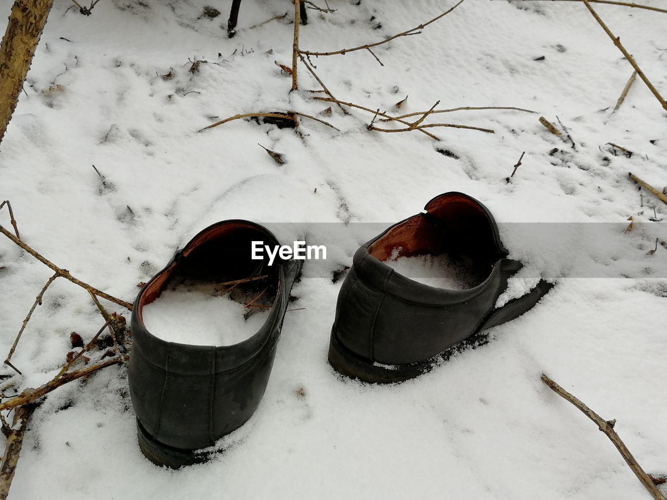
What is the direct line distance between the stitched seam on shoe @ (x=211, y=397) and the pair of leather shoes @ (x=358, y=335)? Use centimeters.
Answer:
approximately 10.9 cm
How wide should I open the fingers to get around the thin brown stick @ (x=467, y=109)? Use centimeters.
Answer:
approximately 0.4 cm
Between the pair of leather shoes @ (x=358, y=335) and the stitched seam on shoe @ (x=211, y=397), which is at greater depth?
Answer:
the pair of leather shoes
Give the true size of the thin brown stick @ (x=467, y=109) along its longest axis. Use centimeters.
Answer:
approximately 15.9 cm
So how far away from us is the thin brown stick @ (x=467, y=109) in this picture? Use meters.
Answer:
approximately 0.592 m
